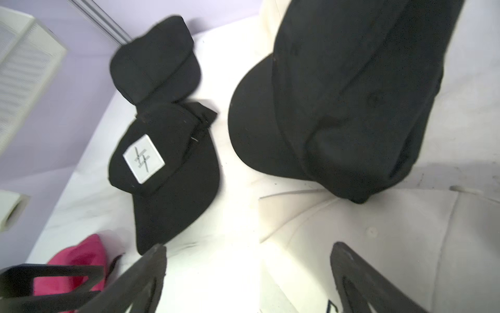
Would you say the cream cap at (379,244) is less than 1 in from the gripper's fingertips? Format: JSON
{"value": false}
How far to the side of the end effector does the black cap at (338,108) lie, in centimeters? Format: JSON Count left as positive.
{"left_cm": -5.3}
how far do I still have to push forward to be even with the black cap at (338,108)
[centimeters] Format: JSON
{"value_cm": 4.2}
